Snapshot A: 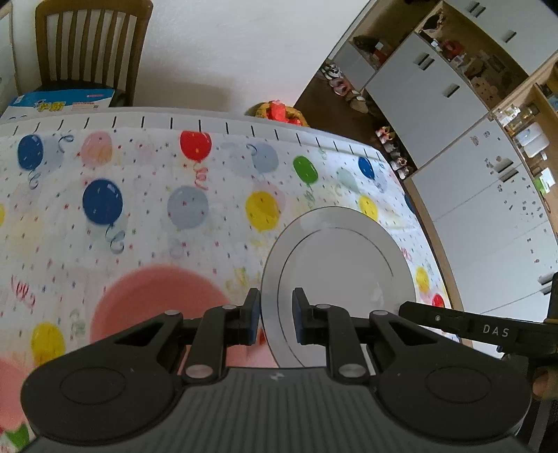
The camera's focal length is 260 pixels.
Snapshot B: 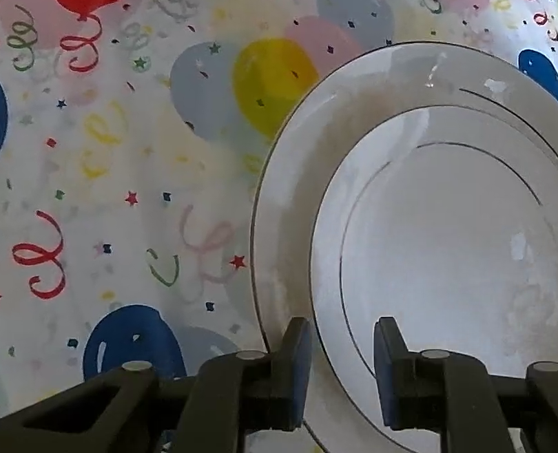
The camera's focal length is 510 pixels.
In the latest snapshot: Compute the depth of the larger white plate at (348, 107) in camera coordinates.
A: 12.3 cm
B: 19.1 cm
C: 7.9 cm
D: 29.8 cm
B: 19.1 cm
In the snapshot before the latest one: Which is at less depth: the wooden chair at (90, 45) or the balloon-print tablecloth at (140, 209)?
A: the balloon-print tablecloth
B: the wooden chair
A: the balloon-print tablecloth
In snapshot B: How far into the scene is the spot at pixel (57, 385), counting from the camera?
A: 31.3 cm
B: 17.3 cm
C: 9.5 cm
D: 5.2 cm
B: 17.3 cm
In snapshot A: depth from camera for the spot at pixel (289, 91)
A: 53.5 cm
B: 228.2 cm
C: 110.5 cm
C: 110.5 cm
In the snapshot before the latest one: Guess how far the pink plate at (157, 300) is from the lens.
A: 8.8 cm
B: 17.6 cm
B: 17.6 cm
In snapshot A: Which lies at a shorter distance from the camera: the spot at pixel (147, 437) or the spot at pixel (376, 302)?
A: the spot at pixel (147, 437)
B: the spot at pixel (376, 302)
A: the spot at pixel (147, 437)
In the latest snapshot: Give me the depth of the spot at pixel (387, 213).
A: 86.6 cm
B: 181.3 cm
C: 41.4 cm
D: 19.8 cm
D: 19.8 cm
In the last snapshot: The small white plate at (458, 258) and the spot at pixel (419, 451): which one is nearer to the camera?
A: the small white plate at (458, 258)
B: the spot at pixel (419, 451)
B: the spot at pixel (419, 451)
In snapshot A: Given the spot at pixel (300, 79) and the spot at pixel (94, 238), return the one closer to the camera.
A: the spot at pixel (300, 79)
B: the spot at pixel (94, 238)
B: the spot at pixel (94, 238)
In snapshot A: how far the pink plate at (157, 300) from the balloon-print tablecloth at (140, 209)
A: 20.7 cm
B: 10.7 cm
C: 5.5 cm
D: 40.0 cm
B: 10.7 cm
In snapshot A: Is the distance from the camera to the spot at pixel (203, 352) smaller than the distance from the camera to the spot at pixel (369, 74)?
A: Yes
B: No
A: Yes
